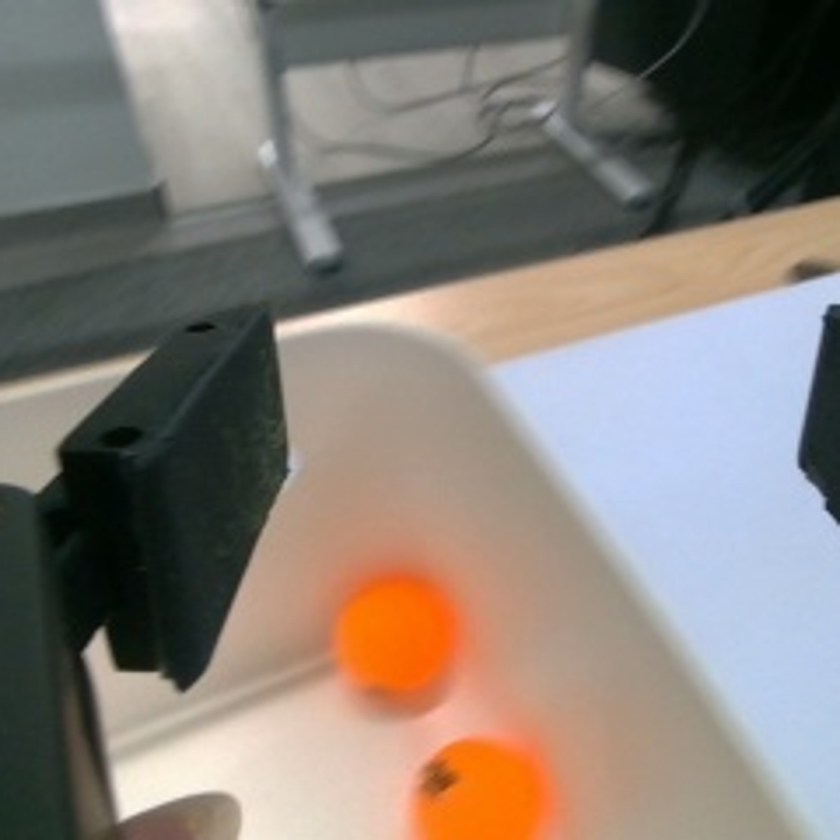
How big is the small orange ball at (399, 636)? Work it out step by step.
True size: about 4.3 cm
Opposite edges: (337, 618), (451, 651)
Size in the image = sqrt((451 - 337)^2 + (651 - 618)^2) = 119 px
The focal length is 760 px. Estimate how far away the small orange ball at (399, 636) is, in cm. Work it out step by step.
Distance = focal length * true size / size in the image = 760 * 4.3 / 119 = 27.5 cm
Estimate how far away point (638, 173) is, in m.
1.976
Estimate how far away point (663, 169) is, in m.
2.005
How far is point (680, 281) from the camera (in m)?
0.523
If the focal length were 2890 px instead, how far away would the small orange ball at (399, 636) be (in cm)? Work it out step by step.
Distance = focal length * true size / size in the image = 2890 * 4.3 / 119 = 104.4 cm
